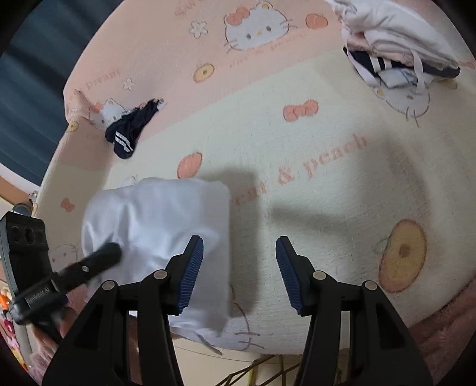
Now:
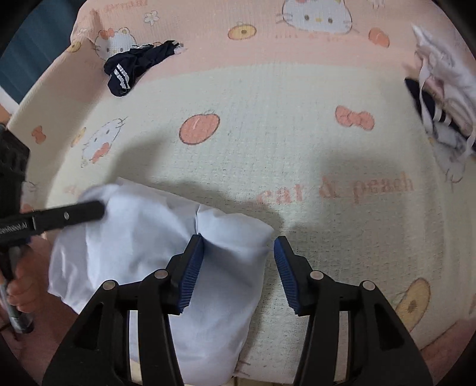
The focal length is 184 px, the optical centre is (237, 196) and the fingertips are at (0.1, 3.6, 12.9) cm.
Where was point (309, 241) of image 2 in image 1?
[278, 221]
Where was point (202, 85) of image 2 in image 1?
[185, 132]
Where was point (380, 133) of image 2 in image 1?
[324, 112]
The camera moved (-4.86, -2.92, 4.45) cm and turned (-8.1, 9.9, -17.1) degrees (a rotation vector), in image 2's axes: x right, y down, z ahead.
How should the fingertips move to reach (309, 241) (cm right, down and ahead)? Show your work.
Same point in image 1: (278, 221)
Lens distortion: small
Without the rotation = (278, 221) rotated by (8.1, -9.9, 17.1) degrees = (241, 201)
Shift in x = 241 - 309 = -68 px
Pixels from centre = 241 - 237 = 4 px
Depth = (focal length * move right - pixels from centre * move ahead) / shift = (184 * (-4.86) - 4 * 4.45) / (-68) = (-894.24 - 17.8) / (-68) = -912.04 / (-68) = 13.4 cm
Right of the camera: about 5.6 cm
Down from the camera: about 3.6 cm
From the fingertips = (right, down, depth) - fingertips = (5.6, 3.6, 13.4) - (0.1, 3.6, 12.9) = (5.5, 0.0, 0.5) cm
If I closed now, would that point be between the fingertips? no
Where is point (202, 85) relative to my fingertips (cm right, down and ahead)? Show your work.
Same point in image 1: (185, 132)
Lens distortion: too large to triangulate
Depth by eye: about 22.2 cm
Right of the camera: about -5.1 cm
Down from the camera: about -15.7 cm
From the fingertips = (right, down, depth) - fingertips = (-5.1, -15.7, 22.2) - (0.1, 3.6, 12.9) = (-5.2, -19.3, 9.3) cm
If I closed now, would that point be between the fingertips? no
